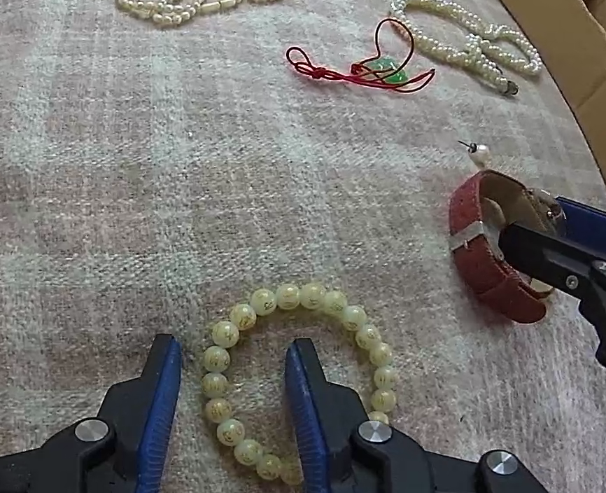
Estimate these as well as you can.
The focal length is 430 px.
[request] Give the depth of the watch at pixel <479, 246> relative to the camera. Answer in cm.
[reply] That's 15.1 centimeters.
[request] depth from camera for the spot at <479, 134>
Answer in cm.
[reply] It's about 20.1 centimeters away.
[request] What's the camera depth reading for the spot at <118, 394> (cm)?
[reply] Close to 8.2 centimeters.
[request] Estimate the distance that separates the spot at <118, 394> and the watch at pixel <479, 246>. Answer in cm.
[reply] Estimated: 12.9 centimeters.
